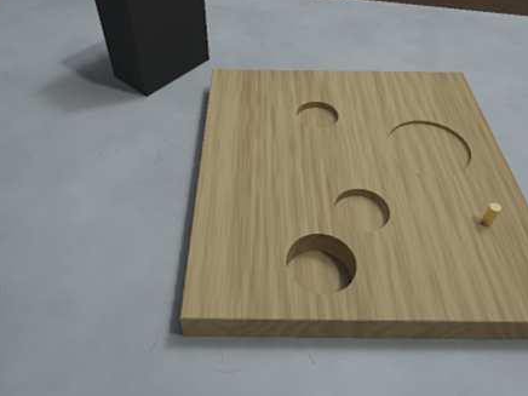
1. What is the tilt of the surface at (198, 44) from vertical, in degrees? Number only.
0
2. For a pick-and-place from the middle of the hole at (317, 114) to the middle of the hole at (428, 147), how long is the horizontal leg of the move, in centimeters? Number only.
7.3
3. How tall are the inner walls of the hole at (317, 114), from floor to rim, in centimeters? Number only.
0.6
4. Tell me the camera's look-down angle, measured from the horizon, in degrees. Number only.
50
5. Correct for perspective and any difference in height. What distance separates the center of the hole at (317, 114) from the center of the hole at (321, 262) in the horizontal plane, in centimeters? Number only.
11.3
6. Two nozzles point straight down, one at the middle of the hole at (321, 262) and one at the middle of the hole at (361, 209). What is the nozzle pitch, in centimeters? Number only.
4.2
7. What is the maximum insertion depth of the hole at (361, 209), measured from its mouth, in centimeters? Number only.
0.6
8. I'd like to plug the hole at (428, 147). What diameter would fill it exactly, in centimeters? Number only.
5.0
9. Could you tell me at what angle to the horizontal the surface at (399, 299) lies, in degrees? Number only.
0
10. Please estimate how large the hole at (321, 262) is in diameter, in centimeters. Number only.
3.5
